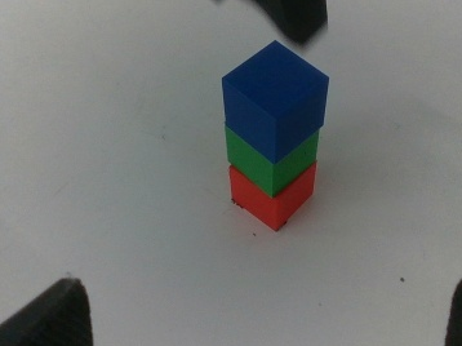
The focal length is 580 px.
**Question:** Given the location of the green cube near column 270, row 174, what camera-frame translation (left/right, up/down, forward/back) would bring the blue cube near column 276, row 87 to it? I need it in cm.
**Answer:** 0.2 cm left / 5.6 cm down / 3.9 cm forward

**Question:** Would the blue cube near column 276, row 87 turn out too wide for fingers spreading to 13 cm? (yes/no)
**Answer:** no

